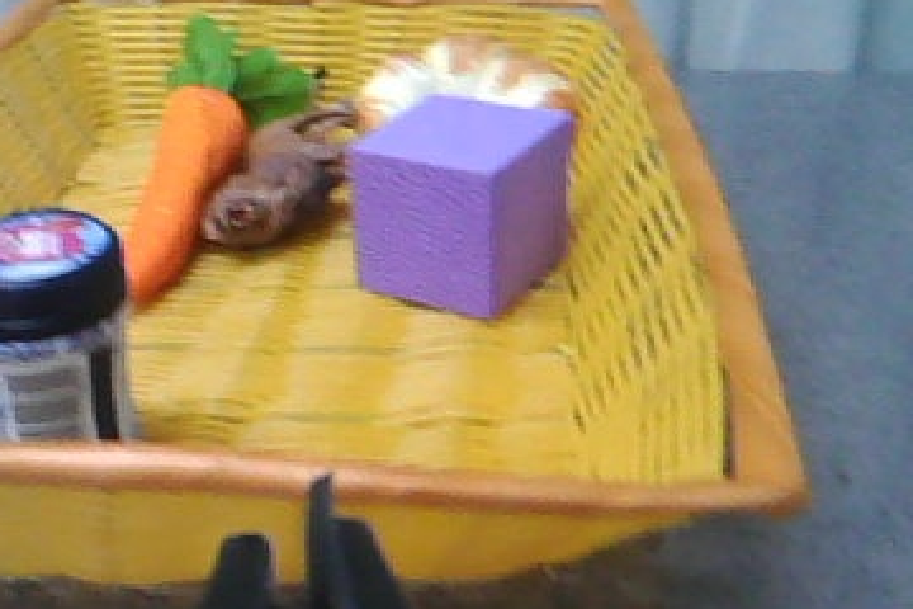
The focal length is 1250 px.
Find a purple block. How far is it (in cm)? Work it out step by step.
Position in the image: (462, 224)
Edge pixels: (352, 199), (568, 213)
Span in the image = sqrt((568 - 352)**2 + (213 - 199)**2) = 216 px
Actual span ~ 8.1 cm
Depth = focal length * actual span / span in the image = 1250 * 8.1 / 216 = 46.9 cm
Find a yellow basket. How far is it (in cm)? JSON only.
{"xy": [584, 419], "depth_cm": 37.9}
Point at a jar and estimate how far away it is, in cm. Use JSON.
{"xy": [34, 280], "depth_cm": 31.3}
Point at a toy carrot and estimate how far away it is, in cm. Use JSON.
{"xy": [224, 95], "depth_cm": 54.6}
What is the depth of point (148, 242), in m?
0.474
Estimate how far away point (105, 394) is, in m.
0.333
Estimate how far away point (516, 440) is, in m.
0.380
